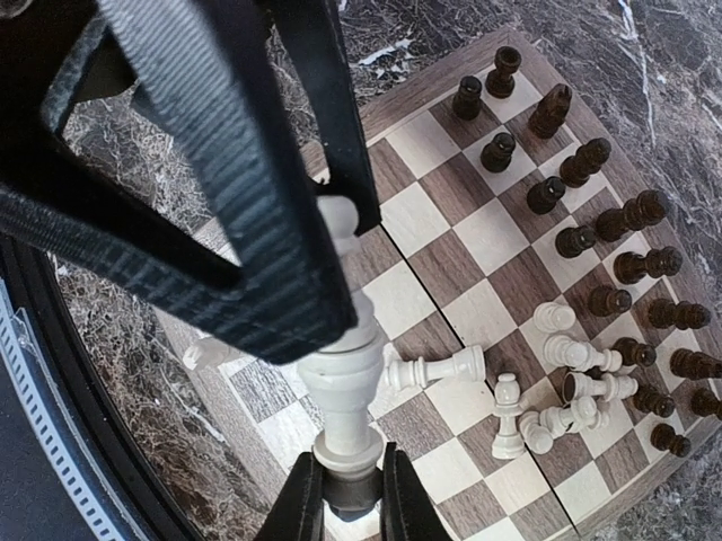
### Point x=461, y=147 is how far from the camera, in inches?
Around 7.6 in.

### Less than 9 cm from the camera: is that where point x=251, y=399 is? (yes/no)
No.

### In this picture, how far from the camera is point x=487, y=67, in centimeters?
Around 19.4 cm.

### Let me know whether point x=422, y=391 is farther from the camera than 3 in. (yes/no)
Yes.

